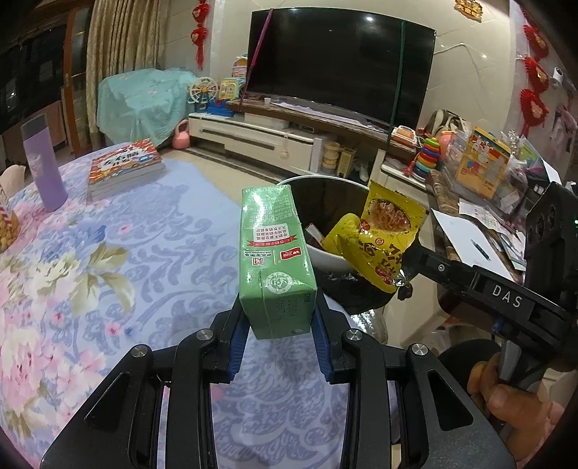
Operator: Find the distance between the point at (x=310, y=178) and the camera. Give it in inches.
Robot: 13.9 inches
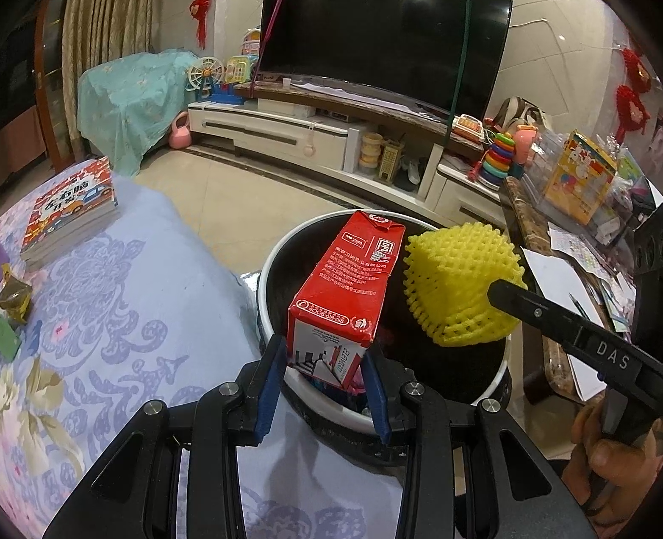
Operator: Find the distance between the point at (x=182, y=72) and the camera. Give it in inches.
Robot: 44.3 inches
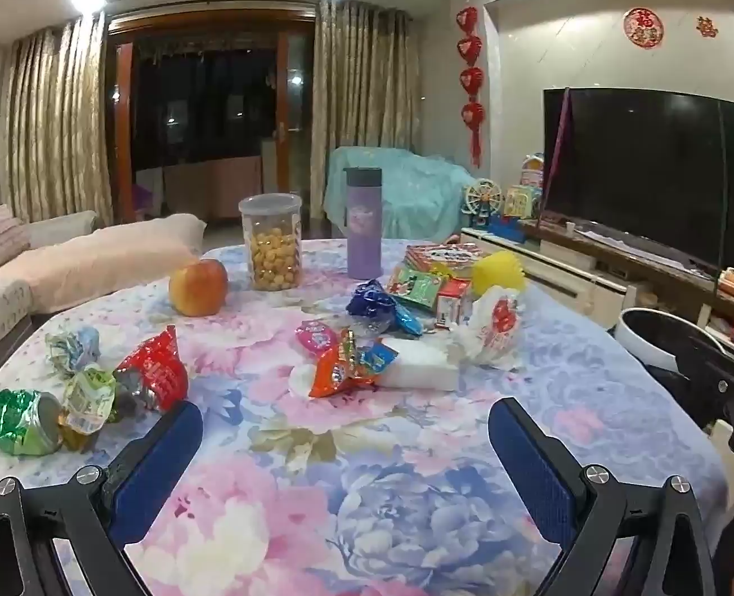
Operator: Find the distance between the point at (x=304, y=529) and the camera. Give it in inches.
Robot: 7.0 inches
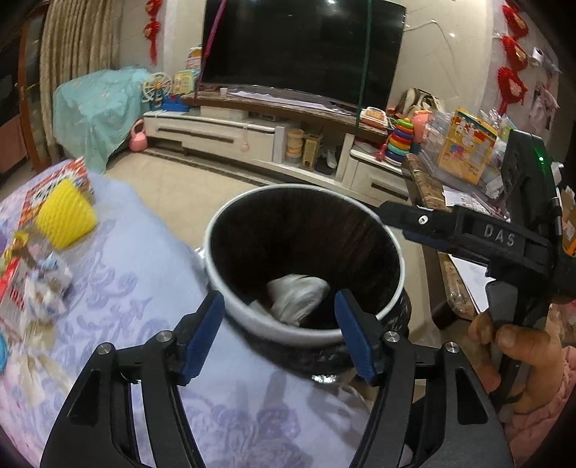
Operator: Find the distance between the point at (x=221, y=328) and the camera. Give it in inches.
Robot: 6.2 inches
